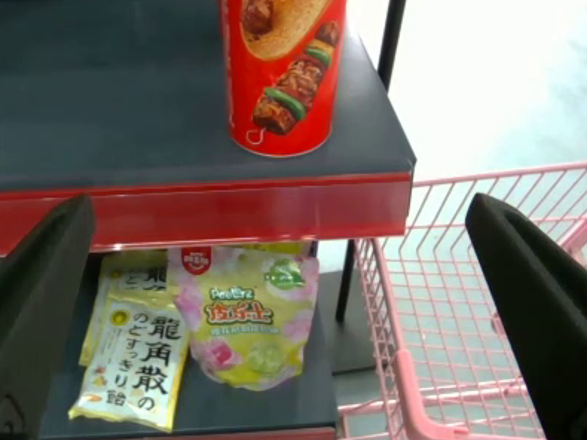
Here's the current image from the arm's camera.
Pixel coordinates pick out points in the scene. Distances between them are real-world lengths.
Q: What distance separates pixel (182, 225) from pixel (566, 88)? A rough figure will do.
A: About 2.4 m.
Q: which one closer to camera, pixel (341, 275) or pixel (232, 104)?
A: Pixel (232, 104).
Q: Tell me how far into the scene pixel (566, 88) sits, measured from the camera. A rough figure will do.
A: About 2.2 m.
